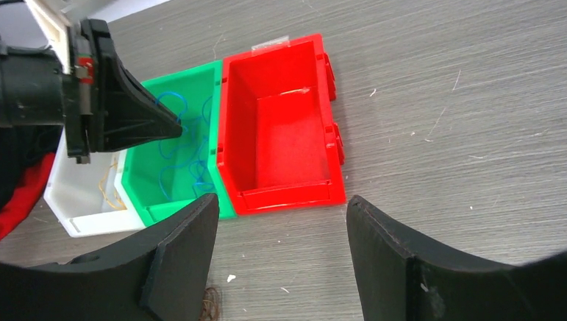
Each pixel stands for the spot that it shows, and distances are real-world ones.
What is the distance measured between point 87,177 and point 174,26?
305 millimetres

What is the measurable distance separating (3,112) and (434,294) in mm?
282

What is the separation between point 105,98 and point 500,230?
362 mm

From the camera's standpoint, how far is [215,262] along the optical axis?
0.368m

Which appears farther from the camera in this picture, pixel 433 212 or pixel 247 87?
pixel 247 87

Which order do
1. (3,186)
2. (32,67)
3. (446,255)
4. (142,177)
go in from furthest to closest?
(3,186), (142,177), (32,67), (446,255)

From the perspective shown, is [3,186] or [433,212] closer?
[433,212]

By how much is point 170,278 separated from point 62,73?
0.639 feet

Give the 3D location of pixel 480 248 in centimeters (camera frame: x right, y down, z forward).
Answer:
(18.0, 8.0, 28.6)

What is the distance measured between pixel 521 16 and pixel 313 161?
0.291 metres

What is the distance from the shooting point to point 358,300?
0.993 ft

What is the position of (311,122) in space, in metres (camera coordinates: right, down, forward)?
(0.035, -0.047, 0.397)

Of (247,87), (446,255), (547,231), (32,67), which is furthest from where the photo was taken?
(247,87)

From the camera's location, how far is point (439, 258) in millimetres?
72

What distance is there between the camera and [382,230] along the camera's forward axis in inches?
3.80

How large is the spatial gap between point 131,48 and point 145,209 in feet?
1.197

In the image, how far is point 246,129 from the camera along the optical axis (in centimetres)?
38.9

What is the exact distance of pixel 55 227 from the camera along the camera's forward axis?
475mm

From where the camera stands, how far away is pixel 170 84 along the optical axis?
0.405 m

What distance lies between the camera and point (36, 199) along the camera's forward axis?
19.97 inches

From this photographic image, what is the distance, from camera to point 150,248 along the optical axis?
0.083m

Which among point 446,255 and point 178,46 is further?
point 178,46

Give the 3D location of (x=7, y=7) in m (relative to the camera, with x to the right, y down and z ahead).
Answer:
(-0.553, -0.306, 0.641)
